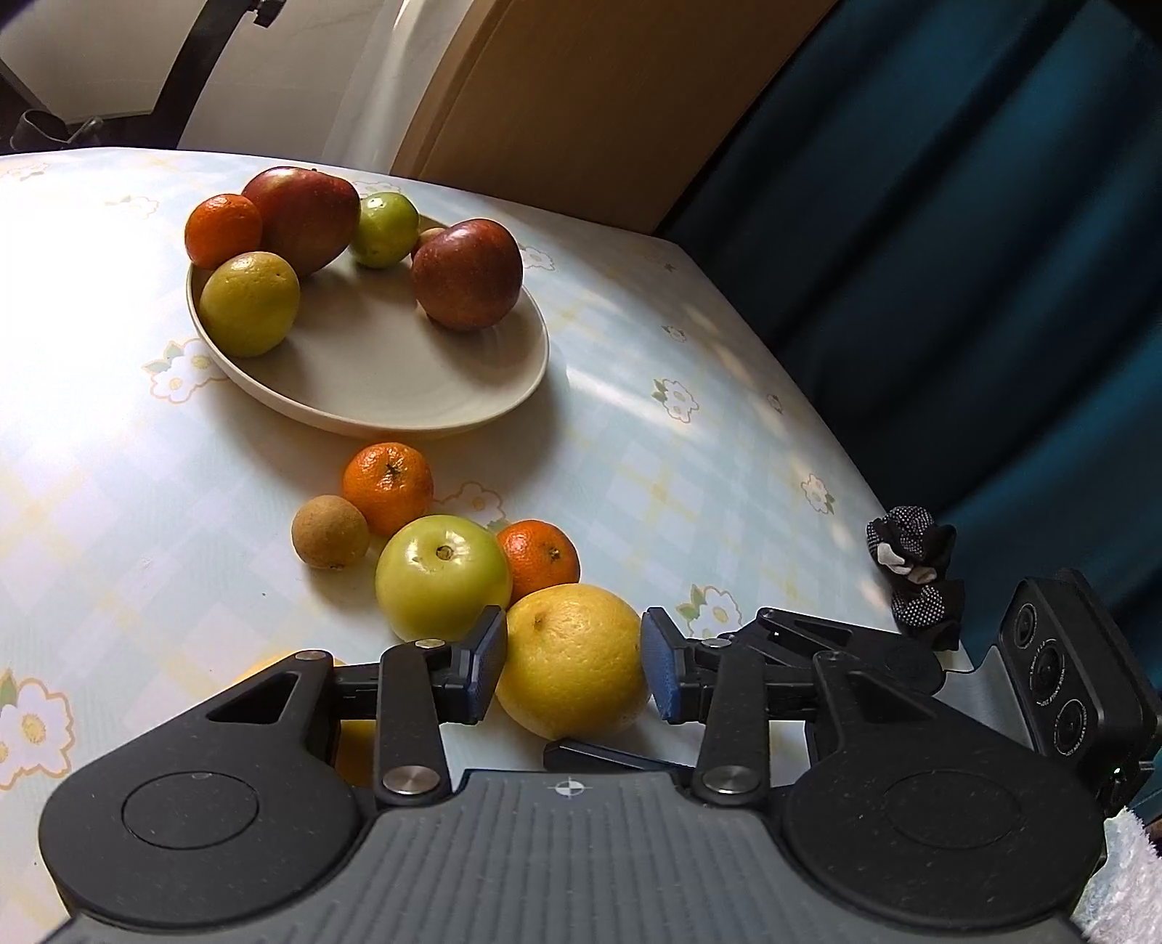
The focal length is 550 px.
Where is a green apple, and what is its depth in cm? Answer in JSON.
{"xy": [441, 568], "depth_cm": 16.4}
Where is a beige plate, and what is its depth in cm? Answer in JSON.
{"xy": [361, 365], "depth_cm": 24.5}
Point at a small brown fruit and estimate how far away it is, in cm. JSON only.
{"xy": [328, 529], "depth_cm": 17.1}
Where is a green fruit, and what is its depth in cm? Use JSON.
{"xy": [248, 306], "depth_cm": 18.3}
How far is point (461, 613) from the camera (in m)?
0.163
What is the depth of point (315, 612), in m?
0.173
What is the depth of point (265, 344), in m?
0.199
